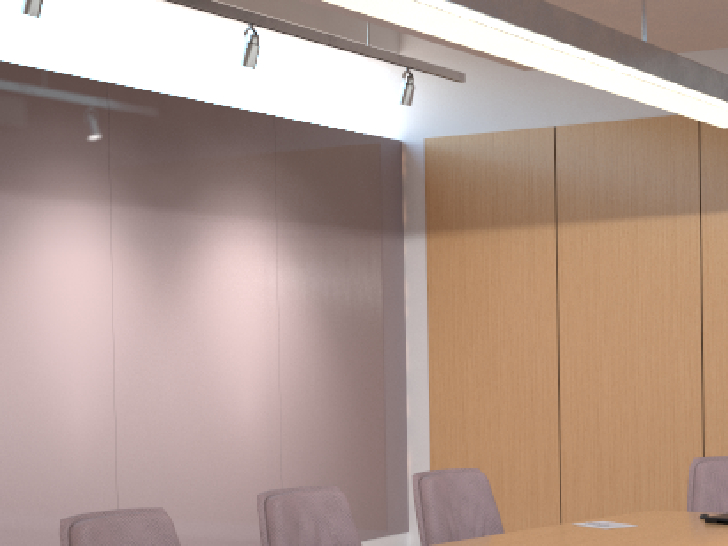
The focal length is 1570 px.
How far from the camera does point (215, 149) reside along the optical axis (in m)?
9.99

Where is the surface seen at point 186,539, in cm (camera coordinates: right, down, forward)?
(-107, 162, 959)

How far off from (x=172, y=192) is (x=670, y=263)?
11.1 ft

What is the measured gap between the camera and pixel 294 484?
1051cm

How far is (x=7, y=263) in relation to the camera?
8.52 metres

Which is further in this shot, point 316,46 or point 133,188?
point 316,46

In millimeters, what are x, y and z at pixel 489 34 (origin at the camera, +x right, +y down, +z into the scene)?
(370, -694, 4641)

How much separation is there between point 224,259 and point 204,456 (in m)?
1.24

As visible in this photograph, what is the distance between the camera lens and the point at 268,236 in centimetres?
1040

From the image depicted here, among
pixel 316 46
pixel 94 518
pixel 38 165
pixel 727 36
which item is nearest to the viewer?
pixel 94 518

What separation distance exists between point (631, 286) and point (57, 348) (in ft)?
13.2

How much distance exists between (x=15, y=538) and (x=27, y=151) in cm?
207

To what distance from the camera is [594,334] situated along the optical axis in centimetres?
1085

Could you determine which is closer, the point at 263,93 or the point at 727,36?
the point at 727,36

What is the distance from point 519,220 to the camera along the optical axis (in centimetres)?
1121

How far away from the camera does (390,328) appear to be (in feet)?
37.9

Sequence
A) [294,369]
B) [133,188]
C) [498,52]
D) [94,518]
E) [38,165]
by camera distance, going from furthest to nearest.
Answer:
[294,369] > [133,188] > [38,165] > [94,518] > [498,52]

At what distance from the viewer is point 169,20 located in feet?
33.5

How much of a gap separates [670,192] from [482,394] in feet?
6.63

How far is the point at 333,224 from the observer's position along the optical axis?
36.2 feet

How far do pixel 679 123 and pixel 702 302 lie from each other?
4.00ft

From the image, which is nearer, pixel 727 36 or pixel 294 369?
pixel 727 36

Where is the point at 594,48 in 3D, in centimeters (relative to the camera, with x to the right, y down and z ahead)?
(75, -72, 511)
